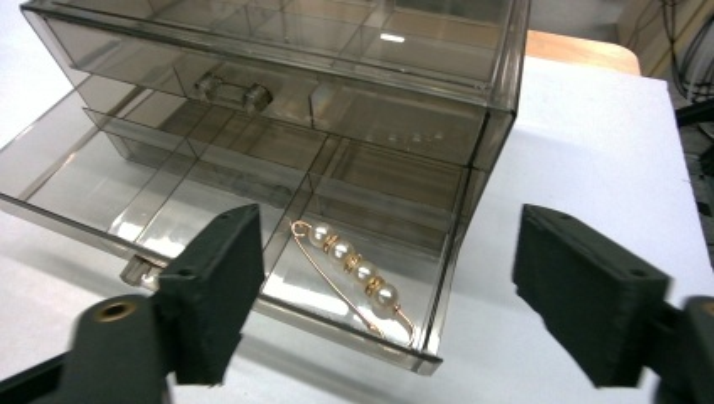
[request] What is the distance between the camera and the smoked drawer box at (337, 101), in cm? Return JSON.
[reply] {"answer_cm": 15.4}
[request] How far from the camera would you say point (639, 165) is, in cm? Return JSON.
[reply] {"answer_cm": 25.4}
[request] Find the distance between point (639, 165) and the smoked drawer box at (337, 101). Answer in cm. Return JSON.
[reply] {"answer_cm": 22.9}
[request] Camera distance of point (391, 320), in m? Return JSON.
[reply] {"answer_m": 0.187}
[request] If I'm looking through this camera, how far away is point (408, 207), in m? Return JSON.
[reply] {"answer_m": 0.187}
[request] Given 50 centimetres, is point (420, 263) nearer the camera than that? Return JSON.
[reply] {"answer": true}
